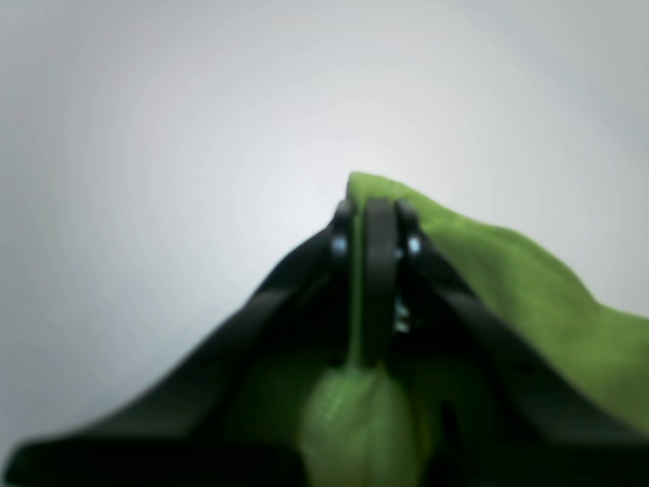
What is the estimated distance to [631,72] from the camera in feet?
0.508

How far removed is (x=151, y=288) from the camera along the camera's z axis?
0.154 m

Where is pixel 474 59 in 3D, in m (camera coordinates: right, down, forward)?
(0.069, -0.084, 0.162)

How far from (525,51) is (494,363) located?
6.38 inches

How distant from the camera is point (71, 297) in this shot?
0.509 feet

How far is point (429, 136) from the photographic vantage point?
16.0cm

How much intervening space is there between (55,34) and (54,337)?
125mm

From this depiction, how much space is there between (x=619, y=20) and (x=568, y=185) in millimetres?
82

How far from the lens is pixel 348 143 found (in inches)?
6.30

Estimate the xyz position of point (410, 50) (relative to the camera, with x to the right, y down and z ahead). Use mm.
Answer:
(39, -88, 164)

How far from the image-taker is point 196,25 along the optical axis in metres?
0.167

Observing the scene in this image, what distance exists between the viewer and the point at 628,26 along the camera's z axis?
155 millimetres

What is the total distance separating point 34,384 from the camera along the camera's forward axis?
0.151 m

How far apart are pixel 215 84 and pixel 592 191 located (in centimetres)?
17.4

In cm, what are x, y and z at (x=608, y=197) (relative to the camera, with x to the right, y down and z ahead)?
(12.9, -2.1, 15.3)

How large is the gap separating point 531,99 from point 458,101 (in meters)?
0.034

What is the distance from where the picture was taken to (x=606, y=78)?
0.156 meters

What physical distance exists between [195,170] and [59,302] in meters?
0.073
